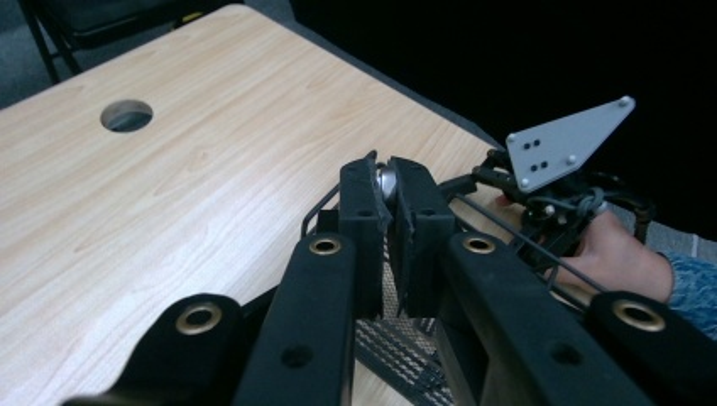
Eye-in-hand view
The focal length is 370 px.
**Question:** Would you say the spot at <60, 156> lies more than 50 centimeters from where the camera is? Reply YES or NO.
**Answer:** NO.

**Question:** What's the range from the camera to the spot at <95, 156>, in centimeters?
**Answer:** 35.1 centimeters.

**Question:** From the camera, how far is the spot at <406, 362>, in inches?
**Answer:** 11.0 inches.

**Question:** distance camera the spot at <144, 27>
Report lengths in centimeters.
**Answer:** 90.7 centimeters.

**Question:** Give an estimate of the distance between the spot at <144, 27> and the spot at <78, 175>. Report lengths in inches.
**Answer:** 29.7 inches.

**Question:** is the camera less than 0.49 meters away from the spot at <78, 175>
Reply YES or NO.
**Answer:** YES.

